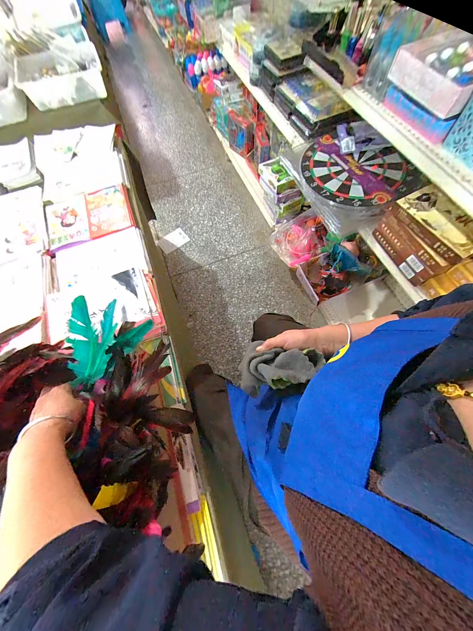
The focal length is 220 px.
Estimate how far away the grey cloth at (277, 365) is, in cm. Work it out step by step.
Endpoints: (239, 366), (324, 365)
Real size ~ 14.9 cm
Size in the image = sqrt((324 - 239)**2 + (366 - 365)**2) = 85 px
Distance from the camera = focal length * real size / size in the image = 220 * 14.9 / 85 = 38.6 cm
